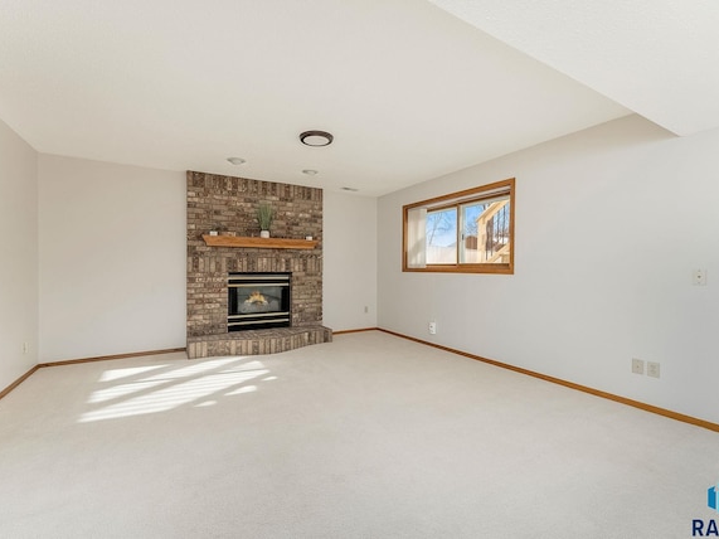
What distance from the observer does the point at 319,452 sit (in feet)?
6.62

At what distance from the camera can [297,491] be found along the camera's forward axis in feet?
5.46

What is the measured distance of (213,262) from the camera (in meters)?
4.54

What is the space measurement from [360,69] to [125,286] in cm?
375

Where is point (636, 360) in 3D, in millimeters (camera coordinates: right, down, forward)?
(2216, 733, 2856)

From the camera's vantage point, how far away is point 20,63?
78.6 inches

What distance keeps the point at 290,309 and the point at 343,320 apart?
0.97 metres

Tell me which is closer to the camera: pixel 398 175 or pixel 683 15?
pixel 683 15

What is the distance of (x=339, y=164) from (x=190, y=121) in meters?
1.72

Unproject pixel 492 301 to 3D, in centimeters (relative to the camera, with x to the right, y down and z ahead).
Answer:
(152, 37, 401)

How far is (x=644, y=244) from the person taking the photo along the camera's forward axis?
2824 millimetres

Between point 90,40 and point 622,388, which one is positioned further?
point 622,388

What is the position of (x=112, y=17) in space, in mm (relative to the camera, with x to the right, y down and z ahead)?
(-1209, -1234, 1623)

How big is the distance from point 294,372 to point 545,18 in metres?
3.32

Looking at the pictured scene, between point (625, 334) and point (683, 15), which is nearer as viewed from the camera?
point (683, 15)

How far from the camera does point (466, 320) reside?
14.2 ft

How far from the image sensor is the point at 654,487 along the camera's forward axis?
1.79 meters

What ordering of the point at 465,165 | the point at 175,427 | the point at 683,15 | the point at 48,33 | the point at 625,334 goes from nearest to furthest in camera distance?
the point at 683,15 < the point at 48,33 < the point at 175,427 < the point at 625,334 < the point at 465,165

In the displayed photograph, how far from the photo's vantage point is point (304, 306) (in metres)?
5.28

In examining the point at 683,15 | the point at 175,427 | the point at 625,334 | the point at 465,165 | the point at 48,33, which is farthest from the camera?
the point at 465,165

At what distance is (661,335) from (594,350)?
0.50 m

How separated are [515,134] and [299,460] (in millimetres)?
3207

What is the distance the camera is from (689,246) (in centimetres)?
261
